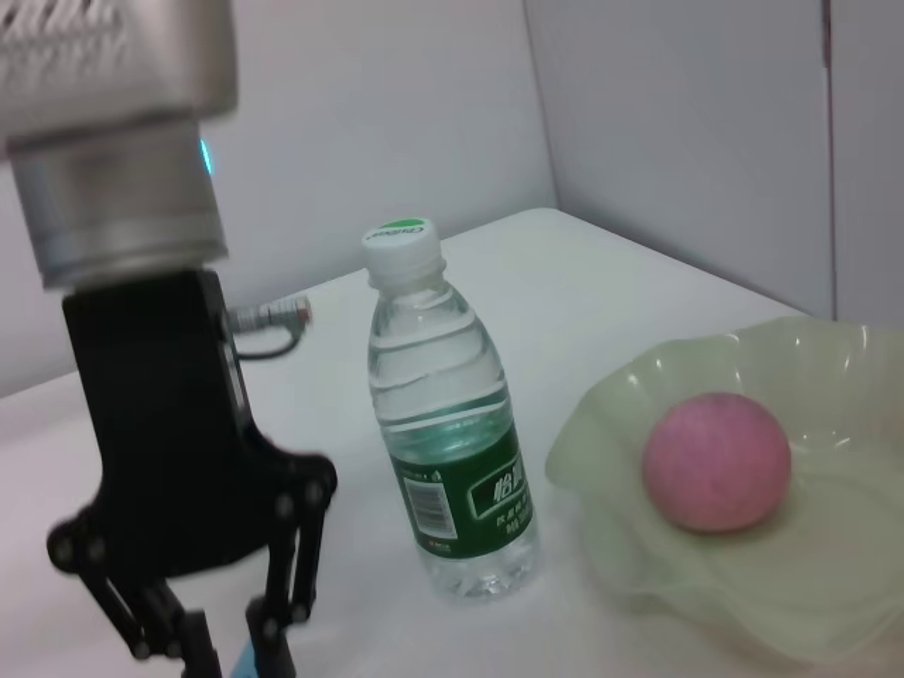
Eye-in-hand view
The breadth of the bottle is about 0.059 meters.
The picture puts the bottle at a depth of 0.365 meters.
